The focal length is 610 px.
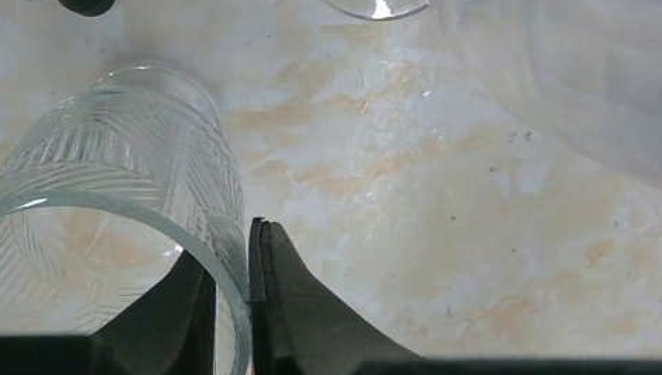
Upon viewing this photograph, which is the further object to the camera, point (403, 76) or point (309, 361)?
point (403, 76)

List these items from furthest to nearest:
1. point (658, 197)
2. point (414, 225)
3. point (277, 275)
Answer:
point (658, 197), point (414, 225), point (277, 275)

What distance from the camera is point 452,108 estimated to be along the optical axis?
0.810 ft

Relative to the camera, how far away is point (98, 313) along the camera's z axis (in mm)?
248

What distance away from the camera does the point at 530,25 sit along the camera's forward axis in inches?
9.44

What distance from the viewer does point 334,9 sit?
0.217 metres

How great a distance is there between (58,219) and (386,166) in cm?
13.2

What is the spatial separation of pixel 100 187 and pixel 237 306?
0.118 ft

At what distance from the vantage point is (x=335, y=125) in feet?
0.777

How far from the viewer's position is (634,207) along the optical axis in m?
0.290

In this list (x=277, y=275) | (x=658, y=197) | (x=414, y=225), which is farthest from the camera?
(x=658, y=197)

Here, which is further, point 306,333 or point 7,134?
point 7,134

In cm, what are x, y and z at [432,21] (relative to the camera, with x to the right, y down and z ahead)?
(3.7, -6.1, 22.9)

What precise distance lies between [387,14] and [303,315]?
0.518 feet

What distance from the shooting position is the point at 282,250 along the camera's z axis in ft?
0.396

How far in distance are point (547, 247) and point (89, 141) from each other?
0.719 ft

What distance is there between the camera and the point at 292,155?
23.8 cm

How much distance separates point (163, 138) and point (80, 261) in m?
0.112

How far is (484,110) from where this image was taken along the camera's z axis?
0.822ft

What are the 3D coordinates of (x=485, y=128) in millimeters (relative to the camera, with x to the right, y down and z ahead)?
(61, -24, 254)

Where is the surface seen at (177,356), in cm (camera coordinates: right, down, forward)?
(-1.8, 2.0, 7.2)

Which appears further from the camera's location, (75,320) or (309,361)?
(75,320)

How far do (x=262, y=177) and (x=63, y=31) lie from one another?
9.2cm
